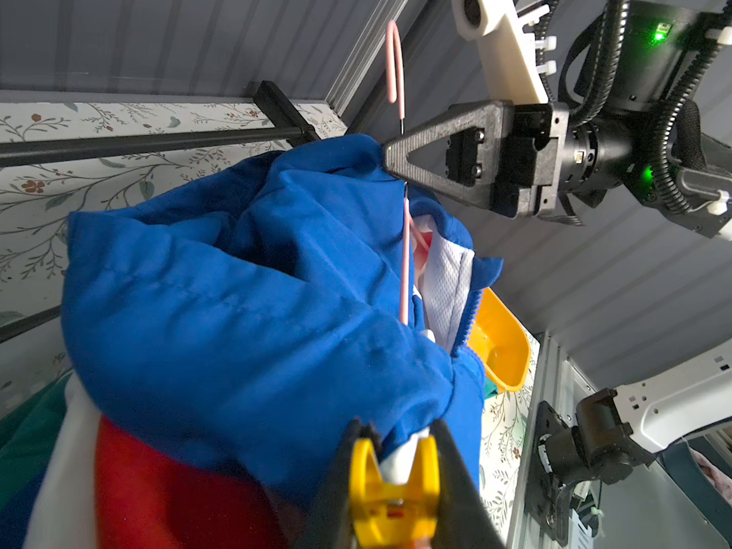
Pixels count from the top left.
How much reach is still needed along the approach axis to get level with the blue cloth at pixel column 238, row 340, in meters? 0.028 m.
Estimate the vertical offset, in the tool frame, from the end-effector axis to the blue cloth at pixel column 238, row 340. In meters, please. 0.007 m up.
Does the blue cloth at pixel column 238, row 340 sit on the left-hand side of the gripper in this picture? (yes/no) Yes.
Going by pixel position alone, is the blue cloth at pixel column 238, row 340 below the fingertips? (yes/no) No.
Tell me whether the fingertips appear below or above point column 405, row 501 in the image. Above.
